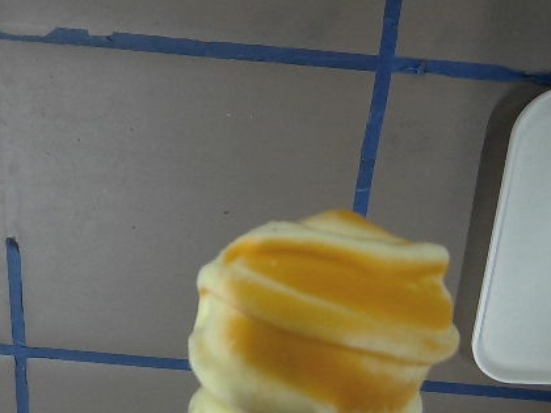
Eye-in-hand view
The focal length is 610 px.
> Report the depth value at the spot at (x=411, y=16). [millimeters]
Close to 382 millimeters.
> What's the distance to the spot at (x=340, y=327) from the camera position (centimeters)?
The depth is 14.7 centimeters.
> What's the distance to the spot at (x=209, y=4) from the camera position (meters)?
0.376 meters, roughly.
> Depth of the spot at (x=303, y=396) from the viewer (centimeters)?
14.5 centimeters.
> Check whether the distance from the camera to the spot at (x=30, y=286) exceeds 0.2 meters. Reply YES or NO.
YES
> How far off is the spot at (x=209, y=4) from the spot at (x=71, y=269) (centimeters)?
~20.5 centimeters
